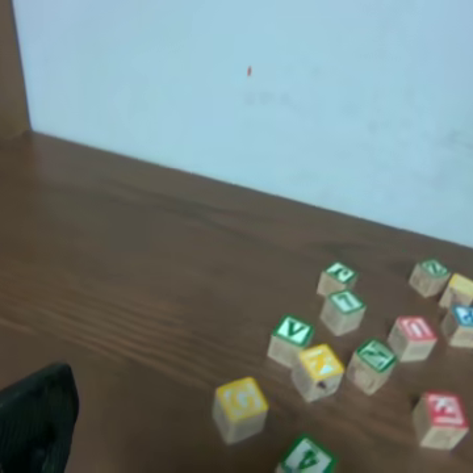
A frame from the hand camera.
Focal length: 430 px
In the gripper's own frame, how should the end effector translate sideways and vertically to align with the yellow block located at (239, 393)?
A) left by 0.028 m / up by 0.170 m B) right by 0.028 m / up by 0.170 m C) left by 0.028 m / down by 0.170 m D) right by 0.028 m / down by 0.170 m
C)
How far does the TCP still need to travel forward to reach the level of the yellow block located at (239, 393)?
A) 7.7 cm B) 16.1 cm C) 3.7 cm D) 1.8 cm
B)
